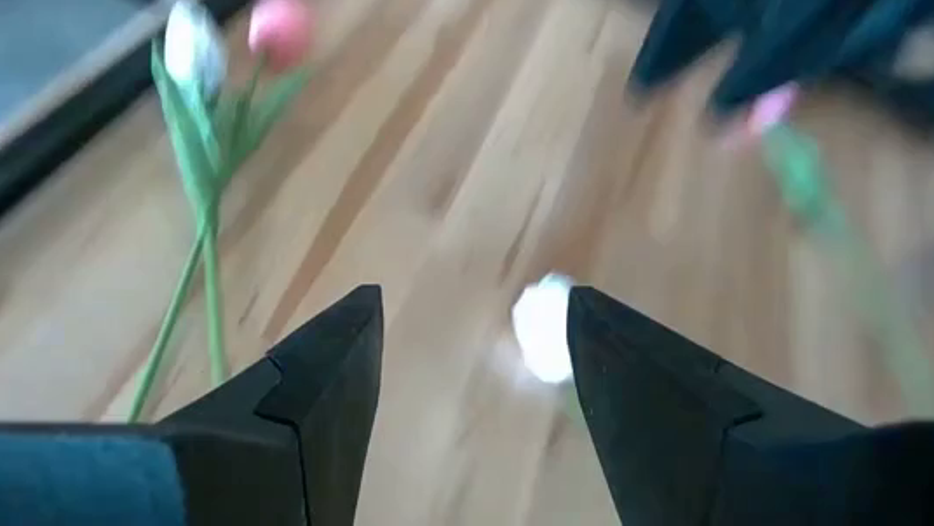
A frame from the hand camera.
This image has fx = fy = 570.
to point at the pink tulip @ 277,21 how must the gripper move in left right and up down
1. 10.5 centimeters to the right, 5.0 centimeters up
2. 10.5 centimeters to the right, 5.0 centimeters down
3. 10.5 centimeters to the left, 5.0 centimeters up
4. 10.5 centimeters to the left, 5.0 centimeters down
3
How far across, left or right, is the stem @ 196,246 from the jaws?
1. 12.7 centimeters to the right
2. 12.7 centimeters to the left
2
How far in front of the tool tip does the pink tulip @ 277,21 sit along the approach axis, ignoring sideways offset?
1. 89.8 centimeters
2. 14.9 centimeters
3. 27.1 centimeters
4. 49.3 centimeters
3
how far ahead of the gripper tips is the stem @ 196,246 along its axis
1. 8.7 centimeters
2. 16.1 centimeters
2
